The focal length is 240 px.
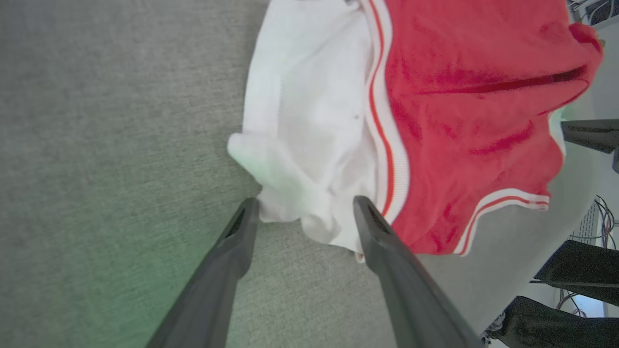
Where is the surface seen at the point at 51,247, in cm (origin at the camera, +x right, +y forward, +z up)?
(-12.0, 10.6, -3.7)

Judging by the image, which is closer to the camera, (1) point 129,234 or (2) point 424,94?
(1) point 129,234

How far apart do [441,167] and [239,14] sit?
175mm

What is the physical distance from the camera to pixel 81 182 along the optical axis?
112 mm

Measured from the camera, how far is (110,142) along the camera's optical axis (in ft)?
0.386

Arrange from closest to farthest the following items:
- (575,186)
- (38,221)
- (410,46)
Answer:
(38,221), (410,46), (575,186)

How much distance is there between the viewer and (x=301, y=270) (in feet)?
0.479

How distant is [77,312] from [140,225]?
49mm

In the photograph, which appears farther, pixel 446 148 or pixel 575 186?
pixel 575 186

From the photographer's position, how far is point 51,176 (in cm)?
10.8

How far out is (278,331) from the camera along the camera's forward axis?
14.2cm

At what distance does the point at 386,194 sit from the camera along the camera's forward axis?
0.153 m

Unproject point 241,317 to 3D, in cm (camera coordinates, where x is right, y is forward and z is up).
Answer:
(-3.8, 13.3, -8.4)

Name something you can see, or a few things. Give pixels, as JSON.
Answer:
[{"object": "garment", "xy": [314, 121]}]

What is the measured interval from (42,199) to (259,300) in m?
0.119

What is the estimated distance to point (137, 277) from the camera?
117 millimetres

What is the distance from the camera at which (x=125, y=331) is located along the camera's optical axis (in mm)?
114

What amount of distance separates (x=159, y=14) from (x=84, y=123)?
0.073 meters
